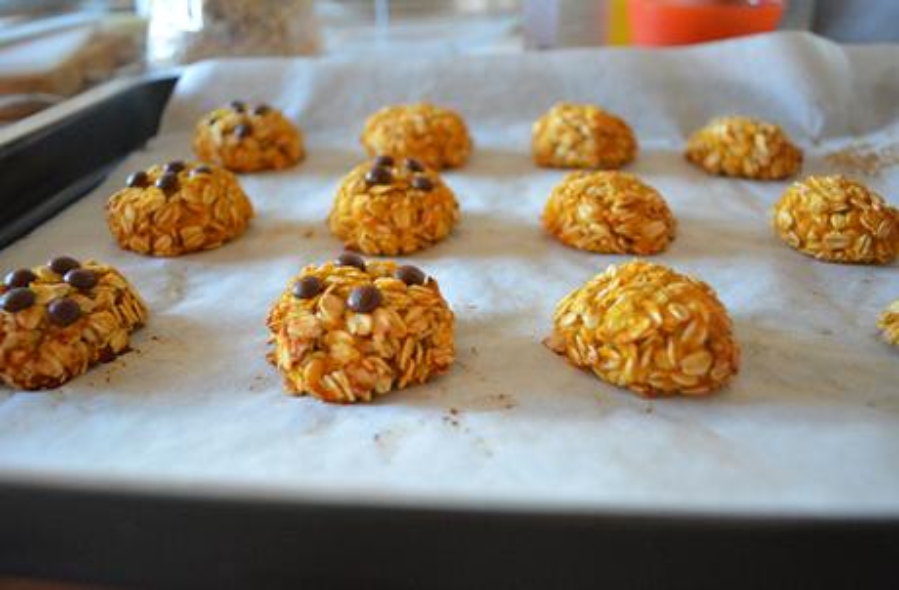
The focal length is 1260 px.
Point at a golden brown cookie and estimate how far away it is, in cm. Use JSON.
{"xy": [647, 331], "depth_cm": 33.5}
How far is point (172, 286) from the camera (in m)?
0.403
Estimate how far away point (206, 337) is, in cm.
36.8
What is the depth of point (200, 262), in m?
0.421
